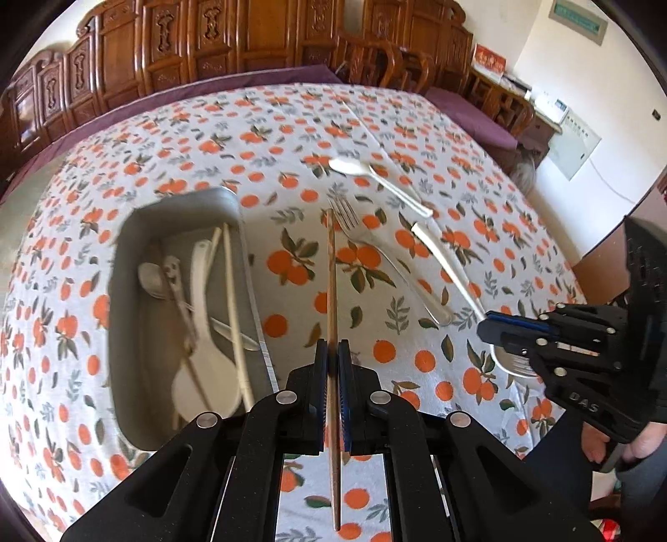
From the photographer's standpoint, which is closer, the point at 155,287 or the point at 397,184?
the point at 155,287

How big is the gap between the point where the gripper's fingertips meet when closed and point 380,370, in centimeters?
9.5

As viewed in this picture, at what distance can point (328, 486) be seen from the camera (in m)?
0.15

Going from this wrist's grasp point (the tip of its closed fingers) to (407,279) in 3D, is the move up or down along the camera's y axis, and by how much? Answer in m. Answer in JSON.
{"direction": "up", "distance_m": 0.039}

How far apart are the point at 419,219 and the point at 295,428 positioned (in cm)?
29.0

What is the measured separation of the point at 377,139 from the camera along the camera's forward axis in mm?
384

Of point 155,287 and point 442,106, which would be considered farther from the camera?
point 442,106

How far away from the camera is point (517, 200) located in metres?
0.39

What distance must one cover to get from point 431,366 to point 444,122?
0.58 metres

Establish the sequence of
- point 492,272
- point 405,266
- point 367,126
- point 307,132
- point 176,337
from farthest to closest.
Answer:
point 367,126, point 307,132, point 492,272, point 405,266, point 176,337

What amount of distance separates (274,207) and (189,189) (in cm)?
12.2

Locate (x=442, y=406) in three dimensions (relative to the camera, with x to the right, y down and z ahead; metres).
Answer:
(0.099, 0.111, 0.198)

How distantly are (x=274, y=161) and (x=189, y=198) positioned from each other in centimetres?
14.9

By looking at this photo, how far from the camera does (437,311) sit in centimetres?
24.2

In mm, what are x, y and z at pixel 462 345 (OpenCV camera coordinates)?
(130, 62, 229)

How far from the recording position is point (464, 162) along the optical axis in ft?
1.33

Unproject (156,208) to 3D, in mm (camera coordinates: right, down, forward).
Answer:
(-169, -72, 196)

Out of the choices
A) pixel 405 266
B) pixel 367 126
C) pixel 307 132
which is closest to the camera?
pixel 405 266

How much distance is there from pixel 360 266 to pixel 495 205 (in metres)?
0.29

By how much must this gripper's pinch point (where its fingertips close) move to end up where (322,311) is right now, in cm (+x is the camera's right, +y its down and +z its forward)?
(-1.0, -1.0, 9.5)

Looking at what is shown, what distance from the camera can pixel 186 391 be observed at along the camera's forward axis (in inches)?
6.02

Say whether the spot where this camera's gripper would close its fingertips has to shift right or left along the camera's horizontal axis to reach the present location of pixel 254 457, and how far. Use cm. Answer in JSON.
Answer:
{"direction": "left", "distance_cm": 2.0}

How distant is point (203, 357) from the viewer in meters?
0.17

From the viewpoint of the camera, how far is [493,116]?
95.3cm

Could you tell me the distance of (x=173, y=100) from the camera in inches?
24.94

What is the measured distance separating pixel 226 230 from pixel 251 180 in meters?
0.09

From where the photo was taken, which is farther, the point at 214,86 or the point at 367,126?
the point at 214,86
